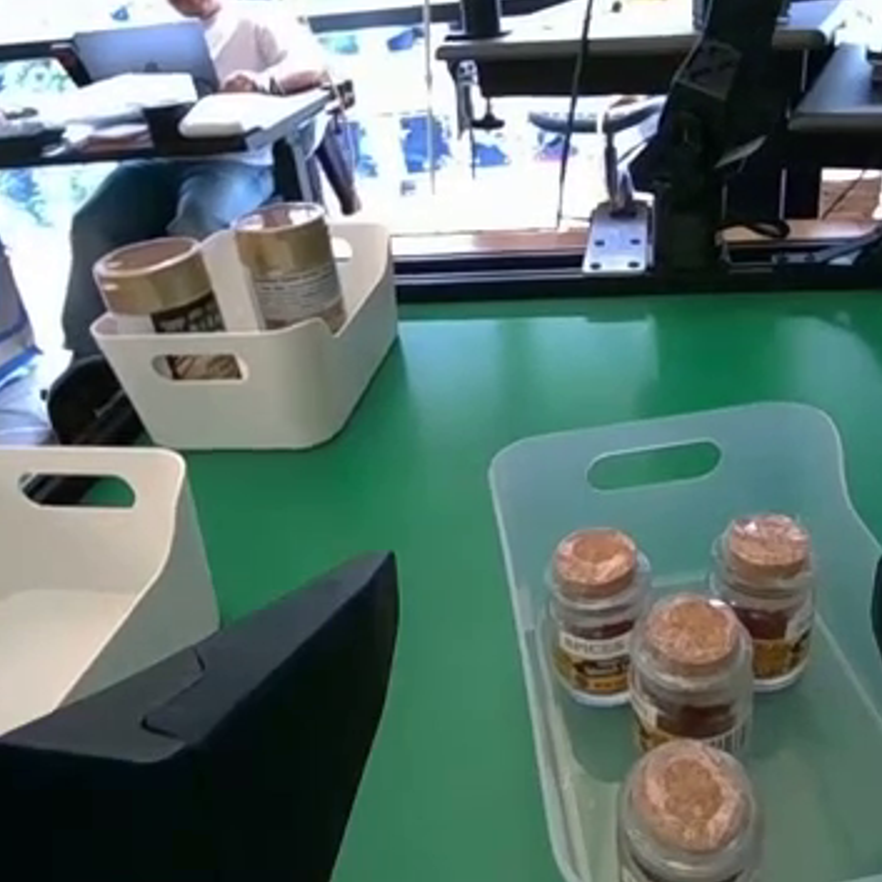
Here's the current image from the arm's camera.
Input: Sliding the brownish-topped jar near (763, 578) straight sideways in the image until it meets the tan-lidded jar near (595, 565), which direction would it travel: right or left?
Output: left
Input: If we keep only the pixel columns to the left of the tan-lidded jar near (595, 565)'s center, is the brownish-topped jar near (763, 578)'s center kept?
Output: no
